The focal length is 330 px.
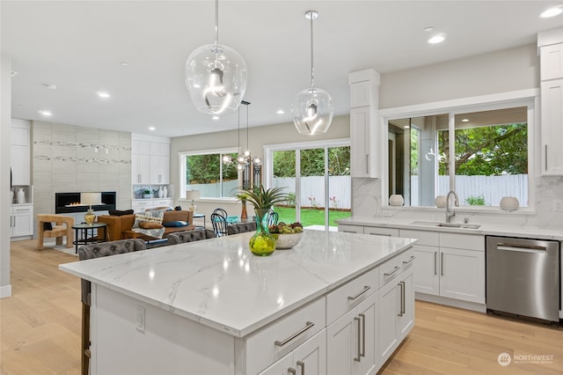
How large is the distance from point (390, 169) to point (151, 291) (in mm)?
3942

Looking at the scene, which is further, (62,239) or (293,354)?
(62,239)

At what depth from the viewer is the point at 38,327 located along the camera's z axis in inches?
121

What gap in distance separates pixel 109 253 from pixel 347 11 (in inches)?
110

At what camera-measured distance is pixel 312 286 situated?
1448 mm

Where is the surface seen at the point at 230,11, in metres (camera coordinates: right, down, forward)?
(-0.46, -1.58, 2.93)

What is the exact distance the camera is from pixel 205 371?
46.6 inches

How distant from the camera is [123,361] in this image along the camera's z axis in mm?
1536

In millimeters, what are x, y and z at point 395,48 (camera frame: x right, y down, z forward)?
(1310, -1593, 3740)

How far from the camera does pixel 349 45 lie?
364cm

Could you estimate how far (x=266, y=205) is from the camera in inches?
81.7

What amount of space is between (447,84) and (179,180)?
841 cm

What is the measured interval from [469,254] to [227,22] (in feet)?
11.1

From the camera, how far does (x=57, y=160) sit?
26.7 feet

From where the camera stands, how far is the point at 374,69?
436 centimetres

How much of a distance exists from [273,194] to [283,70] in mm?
2869

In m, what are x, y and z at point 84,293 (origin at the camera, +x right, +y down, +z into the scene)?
(-1.21, 0.65, 2.01)

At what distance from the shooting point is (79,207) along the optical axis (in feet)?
27.5

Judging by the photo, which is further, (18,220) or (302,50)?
(18,220)

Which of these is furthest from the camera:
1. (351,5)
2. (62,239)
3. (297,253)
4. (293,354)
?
(62,239)

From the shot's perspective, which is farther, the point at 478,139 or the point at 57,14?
the point at 478,139

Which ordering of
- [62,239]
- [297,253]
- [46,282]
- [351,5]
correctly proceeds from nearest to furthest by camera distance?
[297,253], [351,5], [46,282], [62,239]

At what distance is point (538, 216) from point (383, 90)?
239cm
